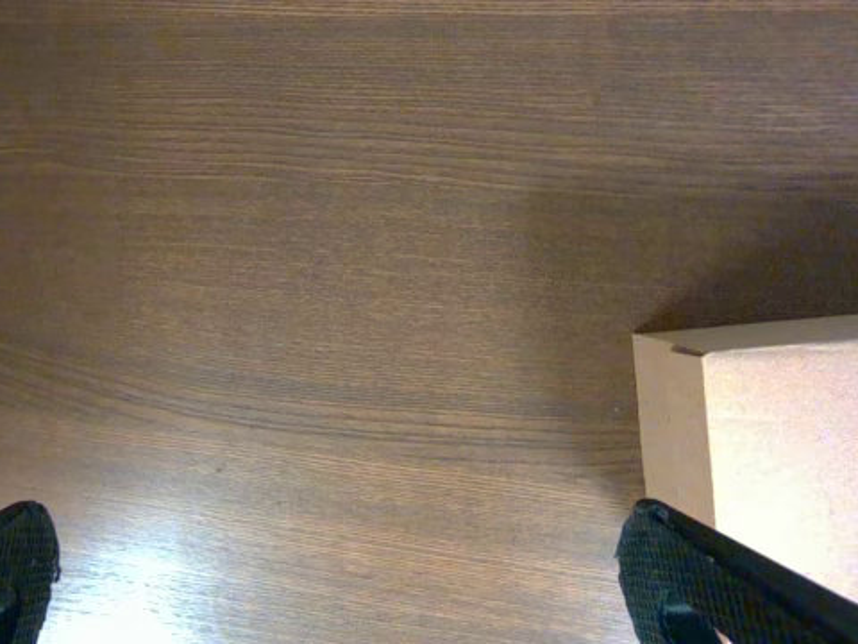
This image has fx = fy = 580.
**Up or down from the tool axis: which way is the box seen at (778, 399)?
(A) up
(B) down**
(B) down

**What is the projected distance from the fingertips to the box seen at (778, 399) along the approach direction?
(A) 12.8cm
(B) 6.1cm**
(A) 12.8cm

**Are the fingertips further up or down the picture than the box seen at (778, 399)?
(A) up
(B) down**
(B) down

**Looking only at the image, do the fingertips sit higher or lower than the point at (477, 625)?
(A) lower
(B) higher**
(B) higher

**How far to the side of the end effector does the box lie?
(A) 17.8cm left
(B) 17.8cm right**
(B) 17.8cm right

